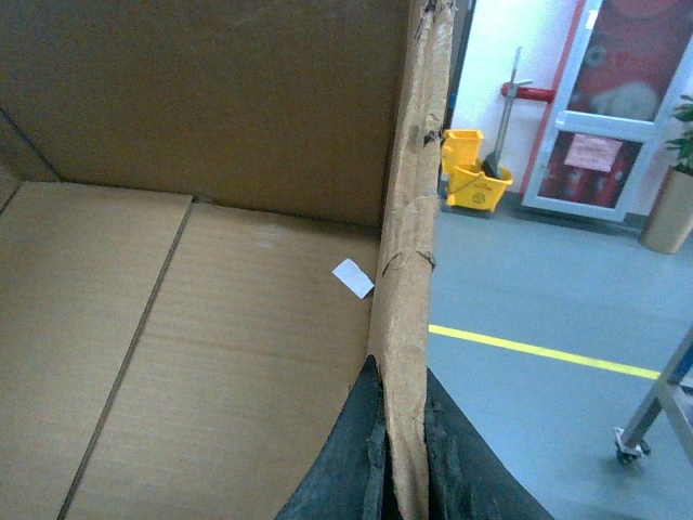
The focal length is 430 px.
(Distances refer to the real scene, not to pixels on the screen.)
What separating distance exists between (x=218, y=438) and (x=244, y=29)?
217 millimetres

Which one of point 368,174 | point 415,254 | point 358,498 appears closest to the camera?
point 358,498

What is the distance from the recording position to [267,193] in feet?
1.032

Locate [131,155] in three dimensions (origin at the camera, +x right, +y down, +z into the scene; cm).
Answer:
(-15.5, -8.0, 30.3)

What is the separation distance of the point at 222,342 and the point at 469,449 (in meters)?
0.234

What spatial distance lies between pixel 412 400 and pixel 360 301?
0.713ft

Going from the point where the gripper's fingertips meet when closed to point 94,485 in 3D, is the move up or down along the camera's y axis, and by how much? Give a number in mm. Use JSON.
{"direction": "down", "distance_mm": 95}

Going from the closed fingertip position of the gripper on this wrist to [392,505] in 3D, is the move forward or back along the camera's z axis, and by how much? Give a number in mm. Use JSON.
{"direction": "back", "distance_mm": 36}

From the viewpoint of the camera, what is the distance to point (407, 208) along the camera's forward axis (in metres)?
0.100

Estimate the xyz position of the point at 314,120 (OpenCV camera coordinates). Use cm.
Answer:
(-2.2, -8.5, 24.8)

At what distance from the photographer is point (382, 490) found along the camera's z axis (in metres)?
0.070

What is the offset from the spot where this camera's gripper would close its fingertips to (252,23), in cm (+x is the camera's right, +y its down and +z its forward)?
(-5.6, -13.9, 10.3)

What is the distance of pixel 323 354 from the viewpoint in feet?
0.900

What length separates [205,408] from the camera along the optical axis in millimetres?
256

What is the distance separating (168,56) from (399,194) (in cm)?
18.7

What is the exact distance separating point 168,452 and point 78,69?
0.725 feet

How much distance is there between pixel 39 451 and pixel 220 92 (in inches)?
8.80

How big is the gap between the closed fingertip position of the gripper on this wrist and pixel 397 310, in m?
0.023

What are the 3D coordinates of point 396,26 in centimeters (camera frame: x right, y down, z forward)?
(2.0, -10.9, 19.4)

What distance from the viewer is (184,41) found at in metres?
0.217

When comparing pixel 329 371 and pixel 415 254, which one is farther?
pixel 329 371

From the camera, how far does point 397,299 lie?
8.5 centimetres

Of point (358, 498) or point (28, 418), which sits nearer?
point (358, 498)

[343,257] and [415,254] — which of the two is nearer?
[415,254]

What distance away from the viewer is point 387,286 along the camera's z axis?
0.320 ft

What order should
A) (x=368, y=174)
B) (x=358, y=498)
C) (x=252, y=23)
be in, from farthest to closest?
(x=368, y=174), (x=252, y=23), (x=358, y=498)

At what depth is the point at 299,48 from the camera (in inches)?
8.31
